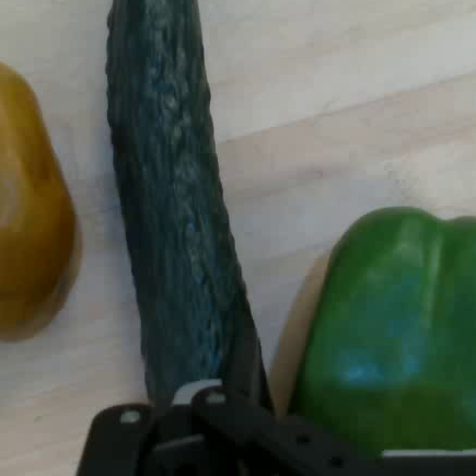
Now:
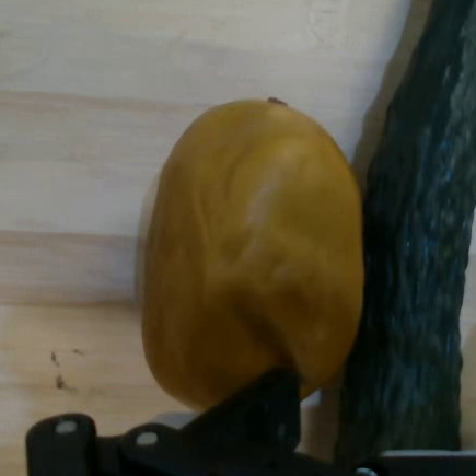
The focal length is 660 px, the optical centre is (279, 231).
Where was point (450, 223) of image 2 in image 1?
[173, 106]
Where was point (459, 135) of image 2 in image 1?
[157, 29]
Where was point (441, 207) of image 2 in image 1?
[159, 94]
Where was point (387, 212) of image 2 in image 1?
[120, 116]
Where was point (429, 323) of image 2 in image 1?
[176, 193]
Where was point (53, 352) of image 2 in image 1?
out of view
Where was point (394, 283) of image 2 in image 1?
[138, 172]
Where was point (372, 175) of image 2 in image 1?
[107, 92]
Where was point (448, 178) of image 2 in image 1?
[159, 69]
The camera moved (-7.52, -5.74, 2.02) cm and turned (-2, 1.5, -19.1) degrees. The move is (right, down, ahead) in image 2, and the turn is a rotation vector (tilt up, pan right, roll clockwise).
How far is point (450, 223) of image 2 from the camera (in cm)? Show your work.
Same point in image 1: (173, 106)
Lens distortion: small
Without the rotation = (173, 106) rotated by (2, -1.5, 19.1) degrees = (206, 51)
Parallax in x = 206 - 450 = -244 px
Pixels from centre = 206 - 279 = -73 px
Depth = (focal length × move right - pixels from centre × move ahead) / parallax = (660 × (-7.52) - (-73) × 2.02) / (-244) = (-4963.2 - (-147.46)) / (-244) = -4815.74 / (-244) = 19.7 cm
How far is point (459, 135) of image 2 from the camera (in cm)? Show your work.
Same point in image 1: (157, 29)
Lens distortion: small
Without the rotation = (157, 29) rotated by (2, -1.5, 19.1) degrees = (216, -29)
Parallax in x = 216 - 459 = -243 px
Pixels from centre = 216 - 279 = -63 px
Depth = (focal length × move right - pixels from centre × move ahead) / parallax = (660 × (-7.52) - (-63) × 2.02) / (-243) = (-4963.2 - (-127.26)) / (-243) = -4835.94 / (-243) = 19.9 cm
